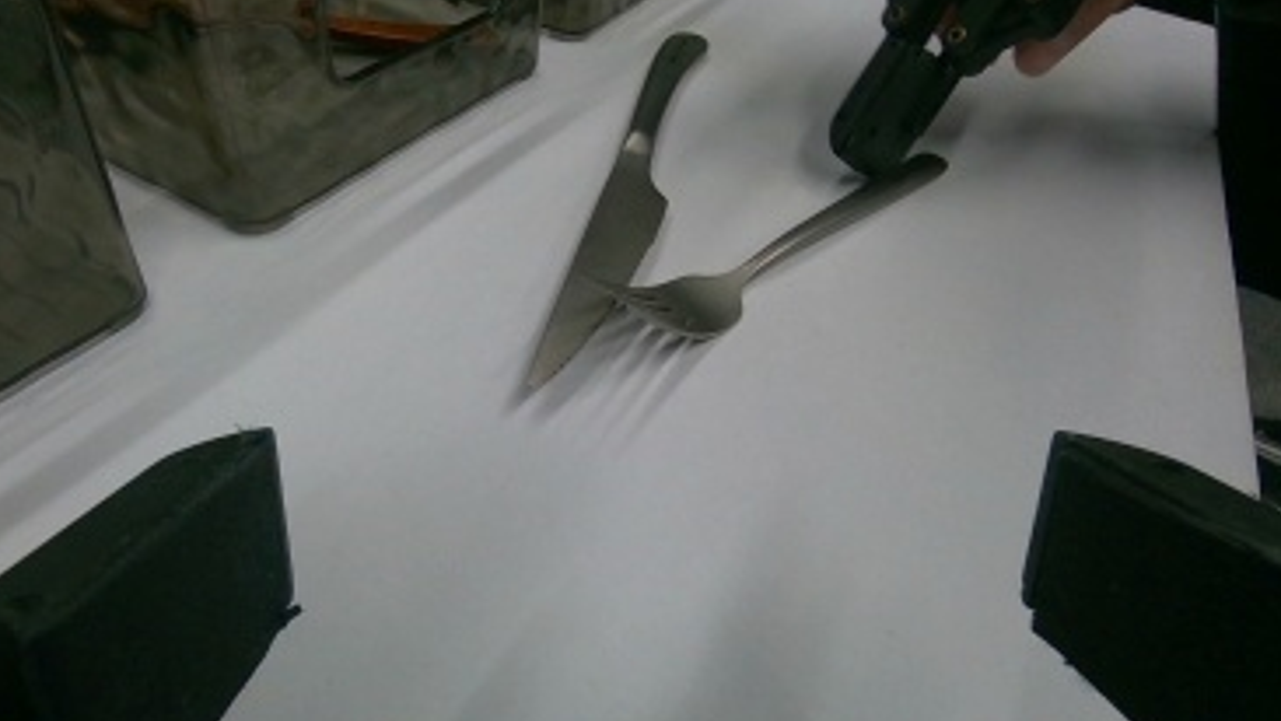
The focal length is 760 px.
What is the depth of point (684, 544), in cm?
16.3
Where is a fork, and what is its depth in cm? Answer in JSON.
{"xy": [687, 306], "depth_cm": 21.4}
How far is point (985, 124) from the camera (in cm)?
32.5
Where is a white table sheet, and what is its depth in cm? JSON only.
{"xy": [666, 617], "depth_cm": 15.1}
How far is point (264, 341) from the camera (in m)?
0.188
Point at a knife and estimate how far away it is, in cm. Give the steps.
Pixel: (628, 218)
Edge pixels: (595, 203), (656, 228)
Size in the image = sqrt((656 - 595)^2 + (228 - 203)^2) = 66 px
Physical size ≈ 2.0 cm
Distance from the camera = focal length * physical size / size in the image = 760 * 2.0 / 66 = 23.0 cm
